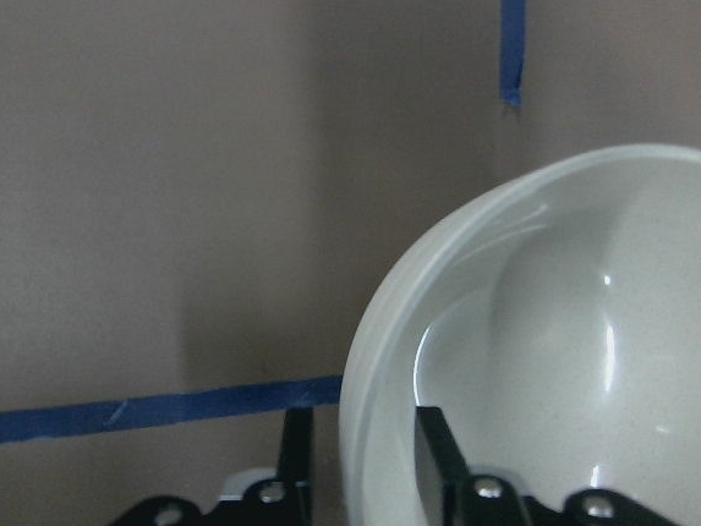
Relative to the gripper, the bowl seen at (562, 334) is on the right.
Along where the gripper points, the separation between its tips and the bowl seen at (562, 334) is 0.052 metres.
